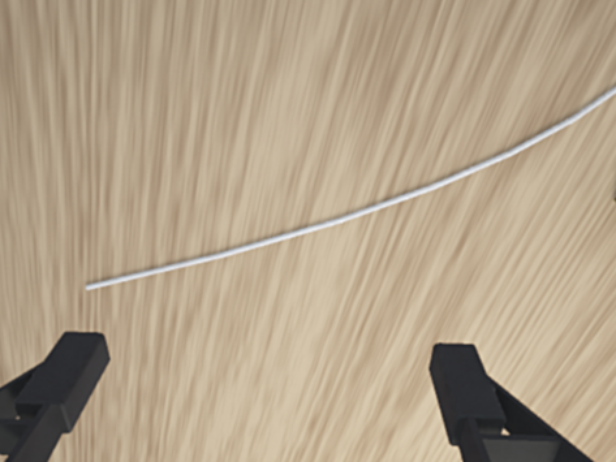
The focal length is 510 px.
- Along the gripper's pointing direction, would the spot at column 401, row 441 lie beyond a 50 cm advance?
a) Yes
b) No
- b) No
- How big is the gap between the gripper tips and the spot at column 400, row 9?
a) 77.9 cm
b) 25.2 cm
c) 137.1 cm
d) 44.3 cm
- b) 25.2 cm
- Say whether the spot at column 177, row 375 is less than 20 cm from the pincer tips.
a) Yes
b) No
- b) No
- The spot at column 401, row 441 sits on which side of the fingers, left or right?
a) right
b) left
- a) right
